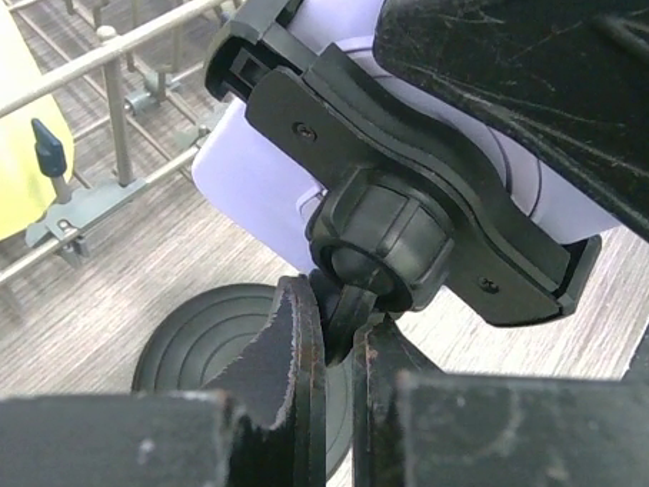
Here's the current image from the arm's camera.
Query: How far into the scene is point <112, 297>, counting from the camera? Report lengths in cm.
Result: About 28.6 cm.
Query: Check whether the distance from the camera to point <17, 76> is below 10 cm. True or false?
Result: False
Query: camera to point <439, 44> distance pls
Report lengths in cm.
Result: I'd say 8.6 cm.
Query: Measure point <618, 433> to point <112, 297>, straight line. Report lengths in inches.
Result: It comes to 11.1 in.
